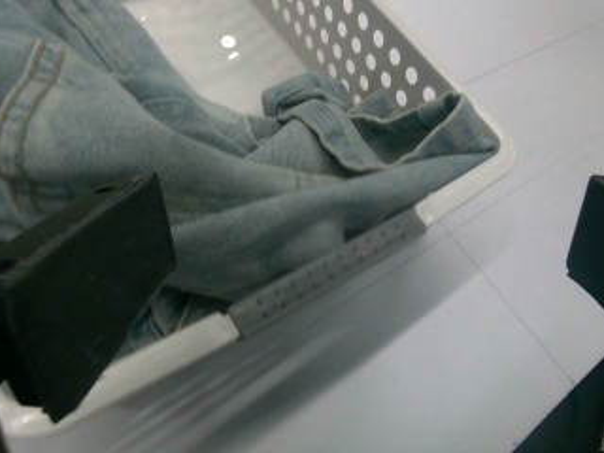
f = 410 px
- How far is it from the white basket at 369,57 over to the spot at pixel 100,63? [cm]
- 14.0cm.
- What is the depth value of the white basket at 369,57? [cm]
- 23.1cm.
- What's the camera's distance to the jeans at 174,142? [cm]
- 12.9cm.
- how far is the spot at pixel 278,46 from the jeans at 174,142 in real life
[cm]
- 20.9cm.
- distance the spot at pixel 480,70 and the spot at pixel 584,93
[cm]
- 9.1cm.
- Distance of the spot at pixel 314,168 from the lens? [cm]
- 17.7cm.
